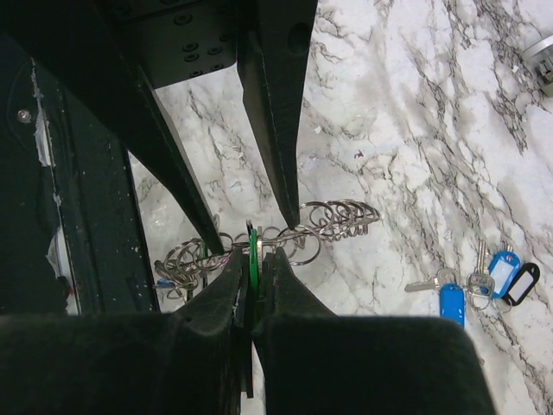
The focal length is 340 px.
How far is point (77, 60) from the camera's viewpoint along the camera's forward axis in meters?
0.08

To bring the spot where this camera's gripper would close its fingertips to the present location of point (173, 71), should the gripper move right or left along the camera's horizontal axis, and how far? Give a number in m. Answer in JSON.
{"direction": "left", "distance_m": 0.039}

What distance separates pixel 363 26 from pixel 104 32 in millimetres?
324

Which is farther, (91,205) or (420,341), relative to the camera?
(91,205)

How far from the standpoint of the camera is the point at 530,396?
31.3 centimetres

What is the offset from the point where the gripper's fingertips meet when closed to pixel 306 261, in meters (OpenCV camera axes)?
(0.030, 0.027, 0.159)

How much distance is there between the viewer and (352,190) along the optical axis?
31.9 centimetres

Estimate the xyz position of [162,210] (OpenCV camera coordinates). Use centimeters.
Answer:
(-10.4, 0.0, 30.3)

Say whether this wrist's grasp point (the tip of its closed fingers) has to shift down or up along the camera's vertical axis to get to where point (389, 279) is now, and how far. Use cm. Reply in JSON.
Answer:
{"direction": "down", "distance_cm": 4.5}

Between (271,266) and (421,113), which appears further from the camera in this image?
(421,113)

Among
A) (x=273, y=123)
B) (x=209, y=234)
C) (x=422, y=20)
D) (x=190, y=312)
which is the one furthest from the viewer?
(x=422, y=20)

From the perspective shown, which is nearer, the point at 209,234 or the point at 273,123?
the point at 273,123

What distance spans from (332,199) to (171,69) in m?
0.21

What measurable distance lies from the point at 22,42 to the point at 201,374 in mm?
79

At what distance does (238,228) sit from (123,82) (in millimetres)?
223

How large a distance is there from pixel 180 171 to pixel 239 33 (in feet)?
0.18

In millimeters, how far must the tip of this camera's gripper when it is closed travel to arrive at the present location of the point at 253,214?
162

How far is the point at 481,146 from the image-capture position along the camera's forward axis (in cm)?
33.6

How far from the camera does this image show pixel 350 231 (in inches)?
12.30

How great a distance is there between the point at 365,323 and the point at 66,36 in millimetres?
87

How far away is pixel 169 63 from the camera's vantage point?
0.443 feet

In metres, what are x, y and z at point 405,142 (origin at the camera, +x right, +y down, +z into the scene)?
(0.123, -0.066, 0.330)

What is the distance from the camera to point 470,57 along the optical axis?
1.135ft

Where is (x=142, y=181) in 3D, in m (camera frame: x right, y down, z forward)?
(-0.123, -0.025, 0.304)

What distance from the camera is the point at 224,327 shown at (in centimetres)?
6.8

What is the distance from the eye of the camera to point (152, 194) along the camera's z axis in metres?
0.30

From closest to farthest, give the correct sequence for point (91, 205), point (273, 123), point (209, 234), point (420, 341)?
point (420, 341), point (273, 123), point (209, 234), point (91, 205)
